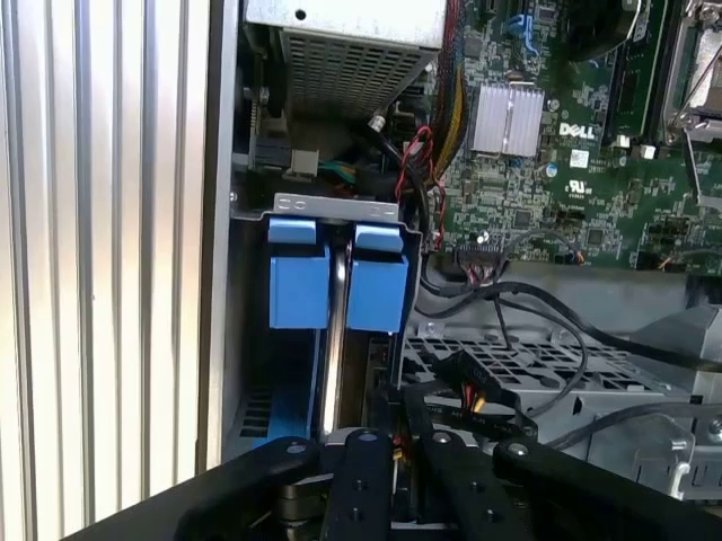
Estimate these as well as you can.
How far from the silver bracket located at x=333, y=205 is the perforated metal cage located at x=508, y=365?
Best guess: 0.180 m.
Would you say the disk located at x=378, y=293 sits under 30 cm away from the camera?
yes
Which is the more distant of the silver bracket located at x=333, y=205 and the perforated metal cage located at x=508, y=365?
The perforated metal cage lies farther out.
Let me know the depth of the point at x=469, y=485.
It's roughly 0.087 m from the lens.
